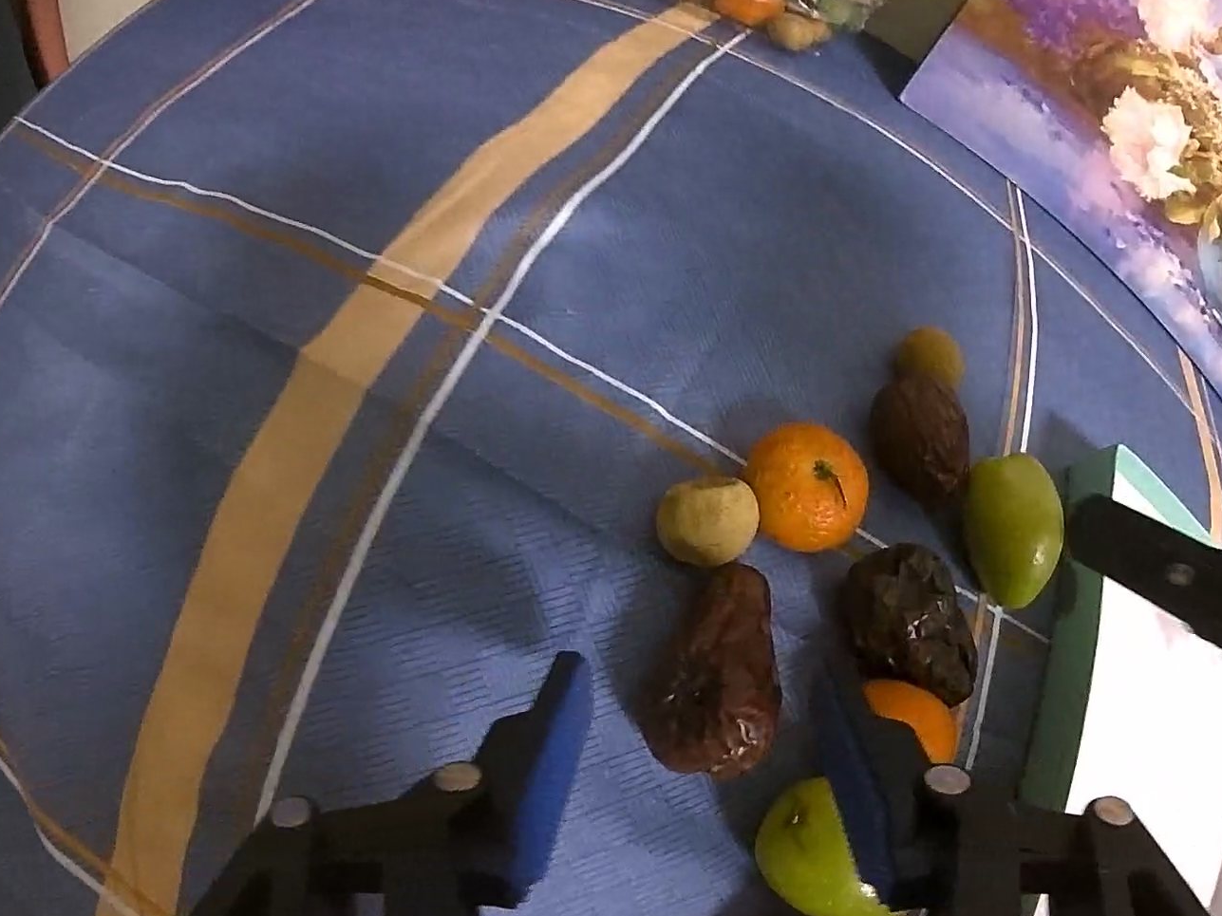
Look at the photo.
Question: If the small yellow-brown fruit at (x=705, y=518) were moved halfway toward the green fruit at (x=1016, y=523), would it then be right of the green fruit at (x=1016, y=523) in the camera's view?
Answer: No

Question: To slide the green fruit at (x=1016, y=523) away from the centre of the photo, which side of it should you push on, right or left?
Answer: Left

